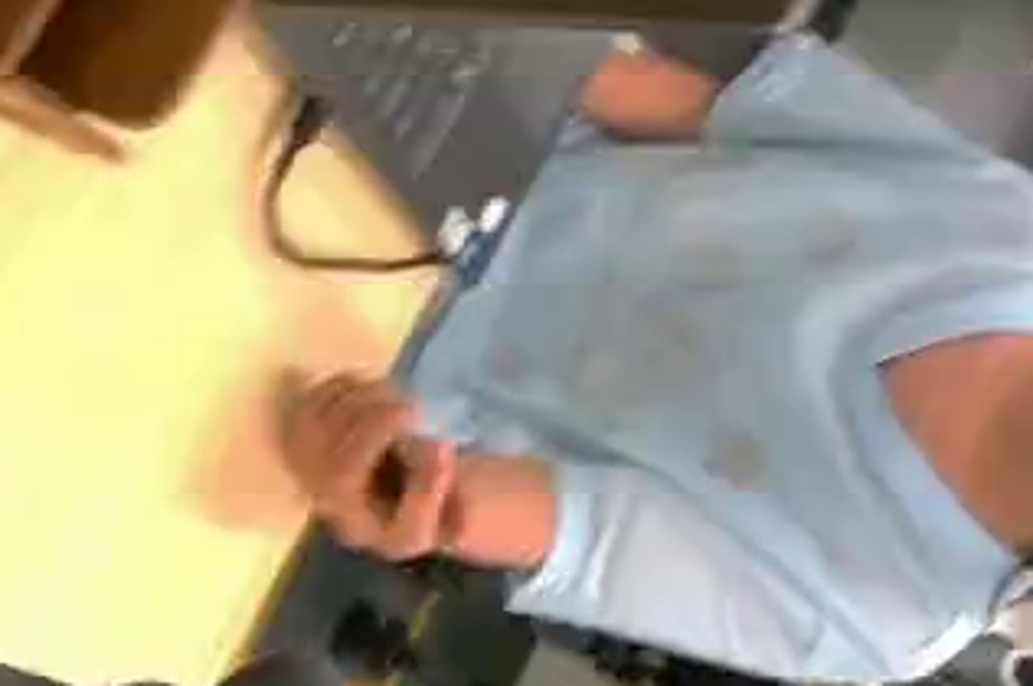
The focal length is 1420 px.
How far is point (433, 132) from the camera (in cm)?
62.0
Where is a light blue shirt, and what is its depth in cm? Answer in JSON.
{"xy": [684, 321], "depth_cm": 99.6}
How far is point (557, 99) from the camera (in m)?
0.707
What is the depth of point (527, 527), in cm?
87.2
